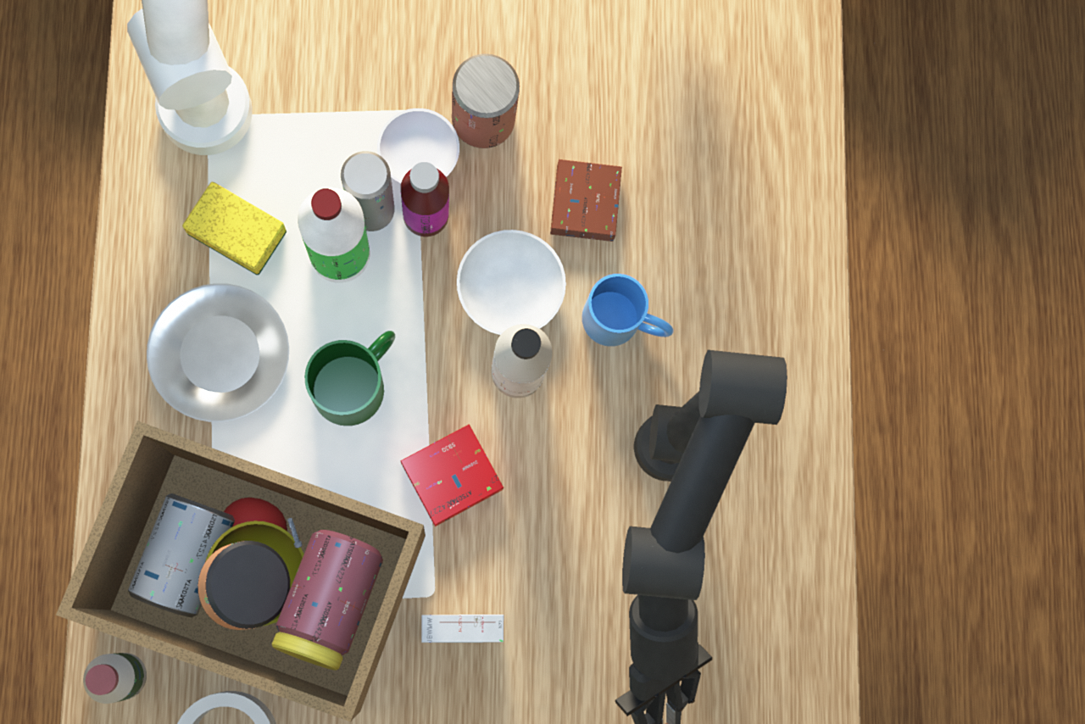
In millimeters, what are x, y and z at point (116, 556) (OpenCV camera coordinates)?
(-439, 201, 1481)

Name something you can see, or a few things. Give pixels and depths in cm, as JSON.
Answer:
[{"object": "can", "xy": [177, 554], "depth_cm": 143.4}, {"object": "bowl", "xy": [418, 142], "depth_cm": 165.9}]

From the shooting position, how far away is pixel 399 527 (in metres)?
1.41

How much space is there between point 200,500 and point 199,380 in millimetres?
133

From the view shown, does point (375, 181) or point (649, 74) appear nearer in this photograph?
point (375, 181)

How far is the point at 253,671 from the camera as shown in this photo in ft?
4.60

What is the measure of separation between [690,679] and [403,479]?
0.40 metres

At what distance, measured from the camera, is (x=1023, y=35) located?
7.970 ft

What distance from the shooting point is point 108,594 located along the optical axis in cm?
150.4

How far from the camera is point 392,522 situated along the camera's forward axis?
1.41 m

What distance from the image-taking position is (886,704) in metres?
2.21

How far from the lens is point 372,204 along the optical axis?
153.6 cm

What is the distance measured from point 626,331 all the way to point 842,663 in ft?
1.44

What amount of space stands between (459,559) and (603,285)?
1.123 feet

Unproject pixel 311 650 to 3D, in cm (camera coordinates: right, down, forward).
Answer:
(-22.0, 27.4, 136.5)

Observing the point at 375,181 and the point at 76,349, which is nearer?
the point at 375,181

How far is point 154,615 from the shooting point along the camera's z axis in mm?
1543

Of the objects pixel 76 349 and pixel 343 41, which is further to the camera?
pixel 76 349
